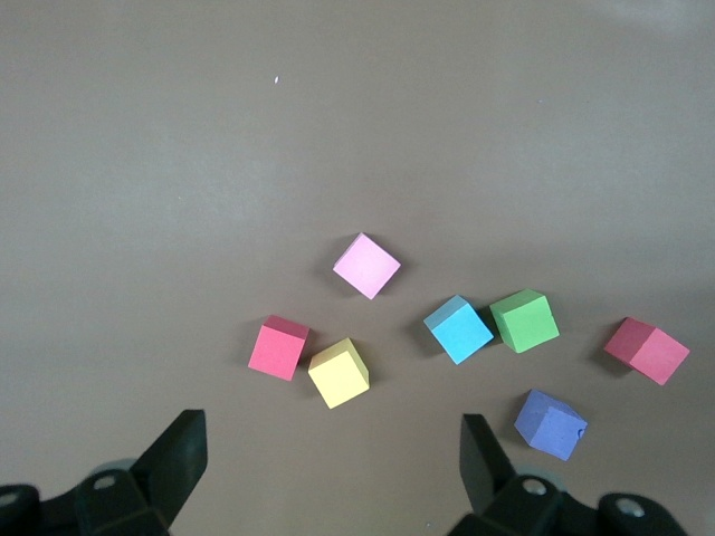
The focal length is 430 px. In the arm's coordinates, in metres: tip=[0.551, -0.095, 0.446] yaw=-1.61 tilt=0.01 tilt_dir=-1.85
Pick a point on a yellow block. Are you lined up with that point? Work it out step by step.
Yellow block: pixel (339, 371)
Going straight down, the gripper lands at: (349, 287)
Error right in the picture: about -0.015 m
Error up in the picture: about -0.102 m
Picture right, in the arm's axes = (cos(yaw), sin(yaw)) = (cos(-1.61), sin(-1.61)) = (-0.039, -0.999)
Picture up, in the arm's axes = (-sin(yaw), cos(yaw)) = (0.999, -0.039)
Move = error right * picture right + error up * picture up = -0.015 * (-0.039, -0.999) + (-0.102) * (0.999, -0.039) = (-0.101, 0.019) m
New position = tip + move = (0.551, -0.095) + (-0.101, 0.019) = (0.450, -0.076) m
Distance to move = sqrt((-0.101)^2 + 0.019^2) = 0.103 m
Lined up (within 0.02 m)? 0.103 >= 0.02, so no
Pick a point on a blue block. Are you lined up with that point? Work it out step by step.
Blue block: pixel (455, 324)
Going straight down, the gripper lands at: (349, 287)
Error right in the picture: about 0.138 m
Error up in the picture: about -0.044 m
Picture right, in the arm's axes = (cos(yaw), sin(yaw)) = (cos(-1.61), sin(-1.61)) = (-0.039, -0.999)
Picture up, in the arm's axes = (-sin(yaw), cos(yaw)) = (0.999, -0.039)
Move = error right * picture right + error up * picture up = 0.138 * (-0.039, -0.999) + (-0.044) * (0.999, -0.039) = (-0.049, -0.136) m
New position = tip + move = (0.551, -0.095) + (-0.049, -0.136) = (0.502, -0.231) m
Distance to move = sqrt((-0.049)^2 + (-0.136)^2) = 0.145 m
Lined up (within 0.02 m)? 0.145 >= 0.02, so no
